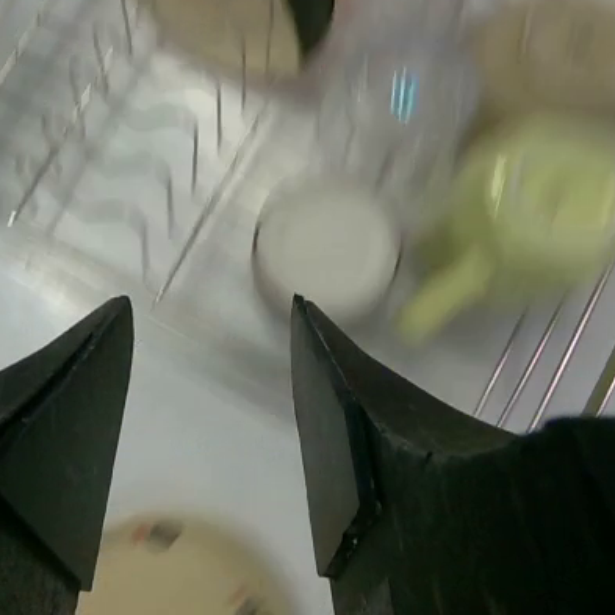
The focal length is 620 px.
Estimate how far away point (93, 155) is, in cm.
41.6
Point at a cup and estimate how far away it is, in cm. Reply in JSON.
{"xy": [537, 216], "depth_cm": 24.9}
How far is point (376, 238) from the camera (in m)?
0.277
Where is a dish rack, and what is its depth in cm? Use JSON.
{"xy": [16, 99], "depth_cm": 43.0}
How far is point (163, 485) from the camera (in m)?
0.374
